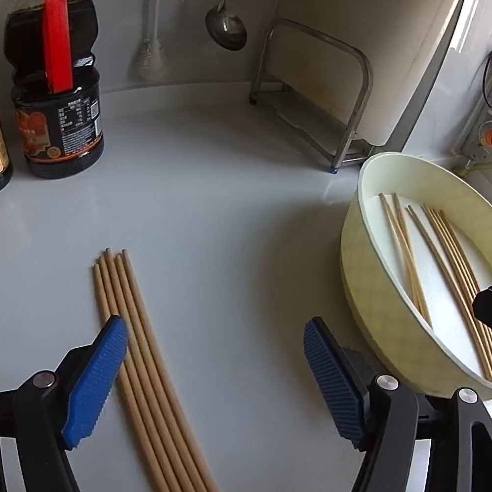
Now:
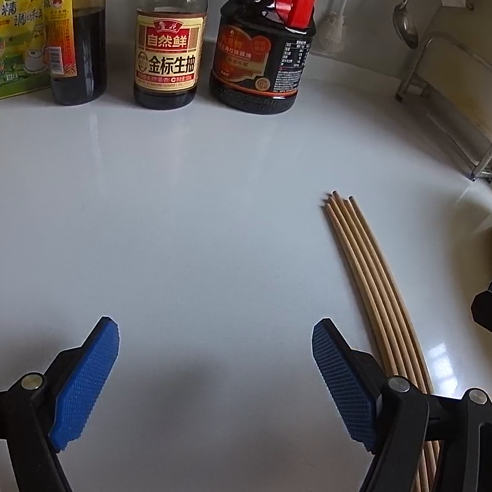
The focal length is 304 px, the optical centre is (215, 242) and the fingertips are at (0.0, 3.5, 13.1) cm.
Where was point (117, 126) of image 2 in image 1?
out of view
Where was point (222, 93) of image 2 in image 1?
[32, 167]
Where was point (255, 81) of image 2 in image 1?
[46, 151]
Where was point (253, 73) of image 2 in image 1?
[42, 145]
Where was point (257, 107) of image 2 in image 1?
[60, 172]
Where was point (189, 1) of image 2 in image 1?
out of view
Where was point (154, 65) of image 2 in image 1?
out of view
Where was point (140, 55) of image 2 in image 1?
out of view
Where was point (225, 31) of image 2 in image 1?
[15, 113]
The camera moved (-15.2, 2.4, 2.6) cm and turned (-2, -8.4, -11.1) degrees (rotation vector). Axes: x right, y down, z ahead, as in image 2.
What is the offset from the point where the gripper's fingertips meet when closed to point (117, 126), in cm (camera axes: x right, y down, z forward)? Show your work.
In image 1: out of view, so can't triangulate
Depth ≈ 25.4 cm
Right of the camera ≈ -9.1 cm
Down from the camera ≈ -10.7 cm
Offset = (right, down, depth) − fingertips = (-9.1, -10.7, 25.4) − (0.0, 3.5, 13.1) = (-9.1, -14.2, 12.3) cm
Between the fingers? no
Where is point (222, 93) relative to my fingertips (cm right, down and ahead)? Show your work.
In image 1: (32, 167)
Lens distortion: too large to triangulate
Depth ≈ 29.2 cm
Right of the camera ≈ 0.7 cm
Down from the camera ≈ -15.6 cm
Offset = (right, down, depth) − fingertips = (0.7, -15.6, 29.2) − (0.0, 3.5, 13.1) = (0.7, -19.1, 16.1) cm
Between the fingers? no
